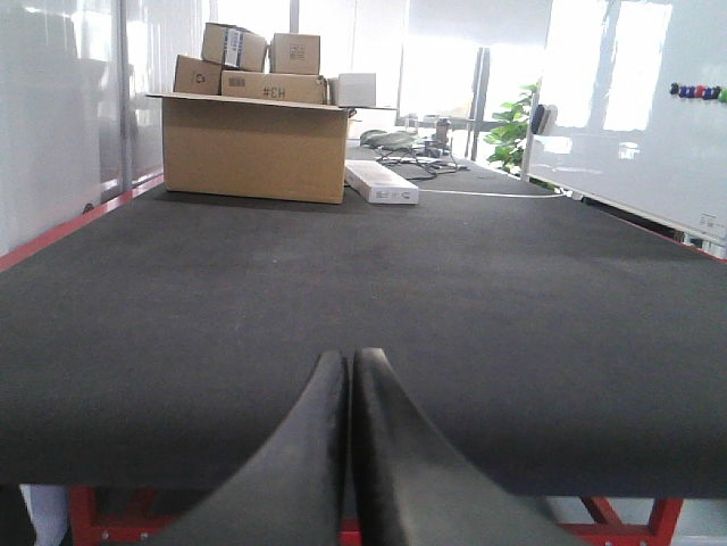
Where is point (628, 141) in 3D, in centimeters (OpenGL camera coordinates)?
(77.3, 29.1, -156.1)

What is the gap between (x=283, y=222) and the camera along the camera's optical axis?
1.191 metres

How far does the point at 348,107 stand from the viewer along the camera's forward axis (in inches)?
51.58

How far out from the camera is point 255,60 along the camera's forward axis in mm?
1381

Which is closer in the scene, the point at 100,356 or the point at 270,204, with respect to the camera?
the point at 100,356

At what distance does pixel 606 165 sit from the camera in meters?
1.676

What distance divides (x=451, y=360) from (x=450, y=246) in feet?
1.665

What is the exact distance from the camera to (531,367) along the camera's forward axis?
1.981 ft

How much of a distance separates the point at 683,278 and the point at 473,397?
651 millimetres

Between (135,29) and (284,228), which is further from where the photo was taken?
(135,29)

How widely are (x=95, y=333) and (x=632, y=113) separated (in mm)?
1486

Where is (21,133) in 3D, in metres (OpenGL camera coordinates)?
(-0.551, 0.190, -0.950)

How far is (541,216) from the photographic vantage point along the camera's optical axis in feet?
4.817

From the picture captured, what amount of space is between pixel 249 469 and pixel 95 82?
4.472 ft

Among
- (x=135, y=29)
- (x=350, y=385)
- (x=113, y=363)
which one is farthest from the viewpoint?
(x=135, y=29)

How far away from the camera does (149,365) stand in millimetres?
553

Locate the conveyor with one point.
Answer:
[454, 295]

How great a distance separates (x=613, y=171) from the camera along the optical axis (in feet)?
5.348
